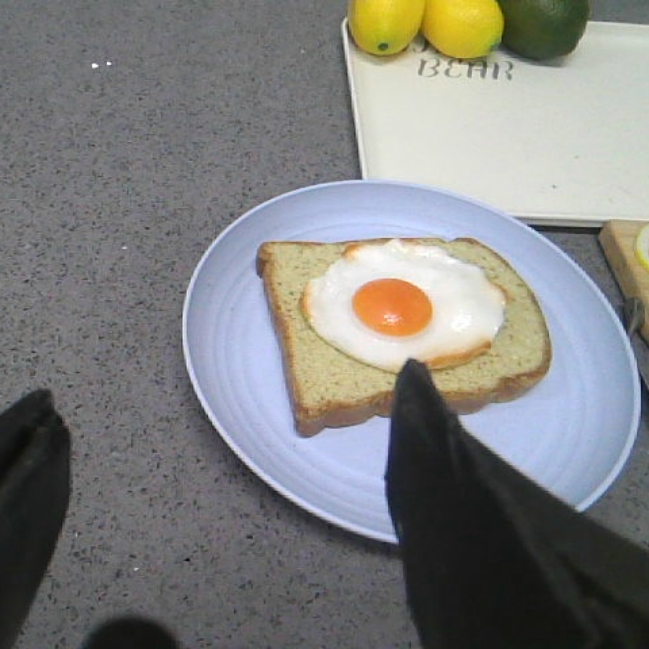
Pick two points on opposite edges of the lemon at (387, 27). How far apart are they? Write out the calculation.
True size ≈ 5.5 cm
Endpoints: (349, 27), (418, 27)
Size in pixels = 418 − 349 = 69 px
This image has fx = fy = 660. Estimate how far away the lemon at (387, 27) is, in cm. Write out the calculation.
Distance = focal length × true size ÷ size in pixels = 660 × 5.5 ÷ 69 = 52.6 cm
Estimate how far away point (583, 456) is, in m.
0.312
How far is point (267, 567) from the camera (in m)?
0.286
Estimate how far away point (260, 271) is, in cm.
37.8
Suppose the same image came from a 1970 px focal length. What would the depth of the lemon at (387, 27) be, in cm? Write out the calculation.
Distance = focal length × true size ÷ size in pixels = 1970 × 5.5 ÷ 69 = 157.0 cm
